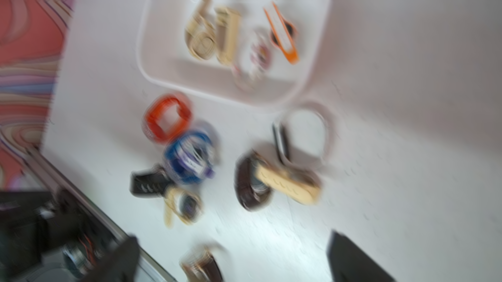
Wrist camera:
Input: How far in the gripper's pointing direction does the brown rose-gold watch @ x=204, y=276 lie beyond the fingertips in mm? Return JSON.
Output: {"estimate_mm": 98}
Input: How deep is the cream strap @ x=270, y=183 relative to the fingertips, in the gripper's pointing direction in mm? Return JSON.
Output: {"estimate_mm": 109}
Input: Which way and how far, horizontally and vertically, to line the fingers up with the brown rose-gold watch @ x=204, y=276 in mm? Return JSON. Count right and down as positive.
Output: {"right_mm": -45, "down_mm": 194}
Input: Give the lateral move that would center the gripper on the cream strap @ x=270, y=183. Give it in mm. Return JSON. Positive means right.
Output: {"right_mm": 33}
